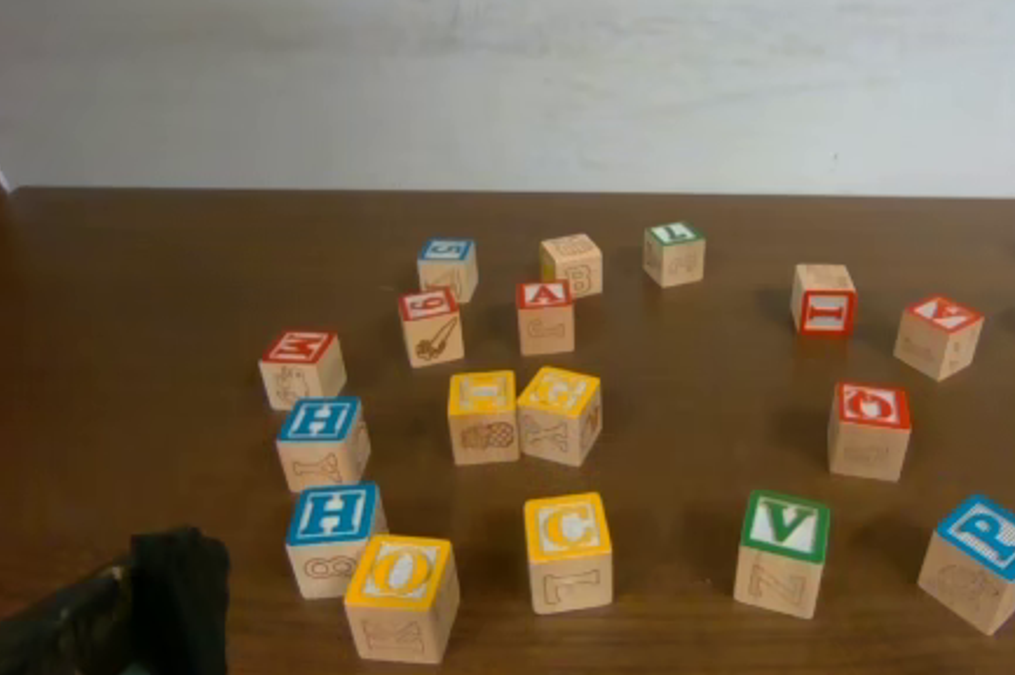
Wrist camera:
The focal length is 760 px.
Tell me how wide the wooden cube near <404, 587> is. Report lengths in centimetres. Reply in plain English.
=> The real-world width of the wooden cube near <404, 587> is close to 4.0cm.
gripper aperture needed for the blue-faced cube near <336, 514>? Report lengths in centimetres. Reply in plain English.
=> A grasp on the blue-faced cube near <336, 514> requires a jaw opening of about 3.0cm.
